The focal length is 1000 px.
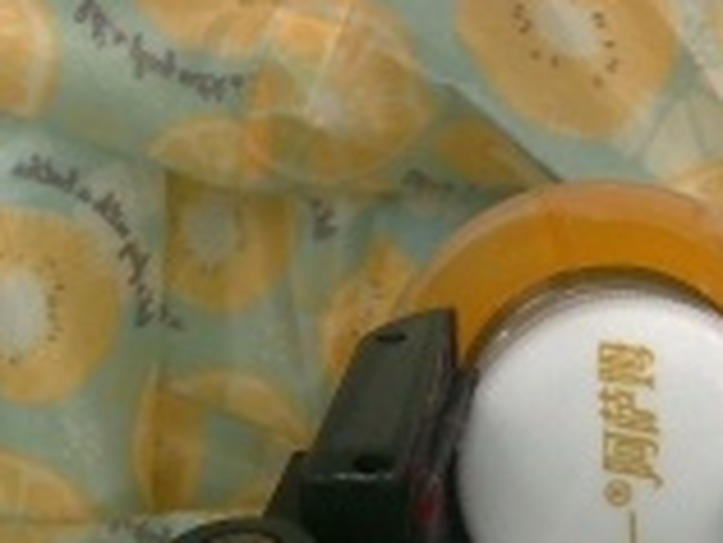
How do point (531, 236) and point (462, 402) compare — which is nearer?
point (462, 402)

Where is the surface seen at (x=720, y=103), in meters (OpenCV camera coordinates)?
(0.077, -0.036, 0.208)

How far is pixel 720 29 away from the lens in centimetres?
20.9

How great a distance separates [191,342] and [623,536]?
21.5cm

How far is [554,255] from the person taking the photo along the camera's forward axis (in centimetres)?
11.4

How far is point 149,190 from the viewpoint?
260mm

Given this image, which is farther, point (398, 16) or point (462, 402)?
point (398, 16)

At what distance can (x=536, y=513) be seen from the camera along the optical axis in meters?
0.090

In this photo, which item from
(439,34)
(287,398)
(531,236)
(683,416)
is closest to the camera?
(683,416)

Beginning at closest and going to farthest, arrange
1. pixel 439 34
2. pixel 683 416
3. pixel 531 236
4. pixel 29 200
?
pixel 683 416
pixel 531 236
pixel 439 34
pixel 29 200

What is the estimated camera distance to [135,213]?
10.16 inches

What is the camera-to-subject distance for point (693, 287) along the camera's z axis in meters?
0.106

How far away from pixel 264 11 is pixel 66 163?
59 millimetres

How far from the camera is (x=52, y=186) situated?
0.246 meters

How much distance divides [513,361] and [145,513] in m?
0.201

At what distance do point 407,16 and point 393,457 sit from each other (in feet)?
0.510

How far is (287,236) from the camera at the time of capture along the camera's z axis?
285 millimetres

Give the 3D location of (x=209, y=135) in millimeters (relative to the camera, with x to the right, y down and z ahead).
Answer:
(-33, -30, 235)

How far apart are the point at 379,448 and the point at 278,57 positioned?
0.160 m

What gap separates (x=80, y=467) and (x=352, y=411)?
18.9 centimetres

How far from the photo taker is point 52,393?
0.254 metres

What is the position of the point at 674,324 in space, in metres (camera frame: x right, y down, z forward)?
(0.029, 0.005, 0.088)

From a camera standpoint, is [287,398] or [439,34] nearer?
[439,34]
